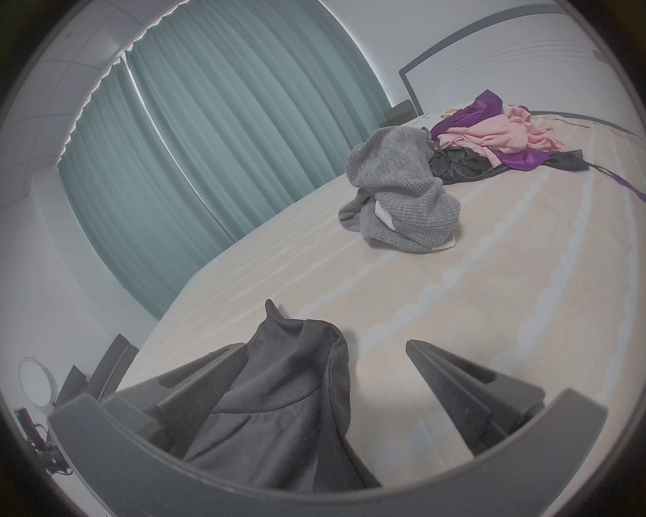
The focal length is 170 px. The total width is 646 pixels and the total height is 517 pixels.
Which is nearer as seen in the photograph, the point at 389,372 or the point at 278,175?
the point at 389,372

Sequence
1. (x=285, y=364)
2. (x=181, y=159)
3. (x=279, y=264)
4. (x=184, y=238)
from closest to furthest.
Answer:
(x=285, y=364) → (x=279, y=264) → (x=181, y=159) → (x=184, y=238)

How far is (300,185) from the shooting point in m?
1.295

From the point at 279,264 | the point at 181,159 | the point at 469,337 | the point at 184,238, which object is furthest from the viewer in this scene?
the point at 184,238

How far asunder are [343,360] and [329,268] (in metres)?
0.138

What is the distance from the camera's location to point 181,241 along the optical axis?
130.9 centimetres

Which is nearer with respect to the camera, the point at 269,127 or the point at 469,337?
the point at 469,337

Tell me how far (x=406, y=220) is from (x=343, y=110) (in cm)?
144.5

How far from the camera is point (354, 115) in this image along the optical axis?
3.708 ft

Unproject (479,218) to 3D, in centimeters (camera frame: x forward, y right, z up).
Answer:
(15.6, 18.1, 4.7)

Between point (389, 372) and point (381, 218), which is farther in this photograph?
point (381, 218)

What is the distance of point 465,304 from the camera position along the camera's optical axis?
0.342 feet

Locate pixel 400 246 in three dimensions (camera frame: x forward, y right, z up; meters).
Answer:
(0.177, 0.084, 0.013)

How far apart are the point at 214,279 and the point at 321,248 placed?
1.659 ft

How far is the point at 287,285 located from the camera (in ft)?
0.859

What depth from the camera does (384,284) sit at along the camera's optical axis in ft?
0.541

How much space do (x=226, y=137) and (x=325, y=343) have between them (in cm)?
150.1

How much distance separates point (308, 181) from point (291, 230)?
3.071 feet

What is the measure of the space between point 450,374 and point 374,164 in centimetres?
23.3

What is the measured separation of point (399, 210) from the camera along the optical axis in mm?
162

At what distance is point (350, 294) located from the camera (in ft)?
0.586

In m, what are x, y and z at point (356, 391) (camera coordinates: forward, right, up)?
(0.099, 0.023, -0.089)

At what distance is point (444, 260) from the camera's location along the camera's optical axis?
14.5 centimetres
